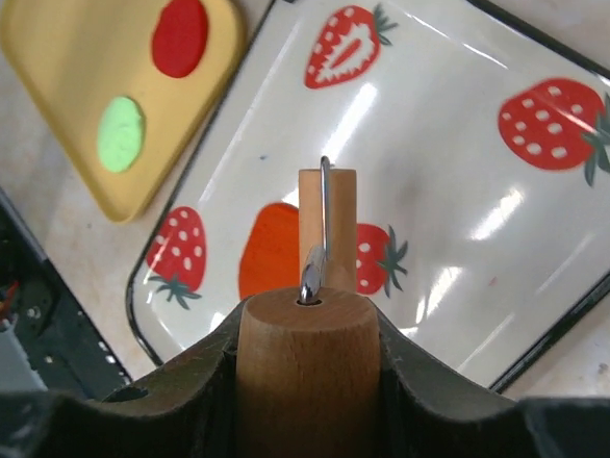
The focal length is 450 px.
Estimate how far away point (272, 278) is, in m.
0.331
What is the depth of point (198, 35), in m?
0.349
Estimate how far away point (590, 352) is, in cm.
23.3
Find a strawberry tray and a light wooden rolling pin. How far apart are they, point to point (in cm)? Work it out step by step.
Strawberry tray: pixel (523, 161), depth ≈ 24.1 cm
Light wooden rolling pin: pixel (308, 352), depth ≈ 8.2 cm
Difference across the image ≈ 12.7 cm
Depth difference = 24.1 - 8.2 = 15.9 cm
Distance = sqrt(difference across the image^2 + depth difference^2) = sqrt(12.7^2 + 15.9^2) = 20.3 cm
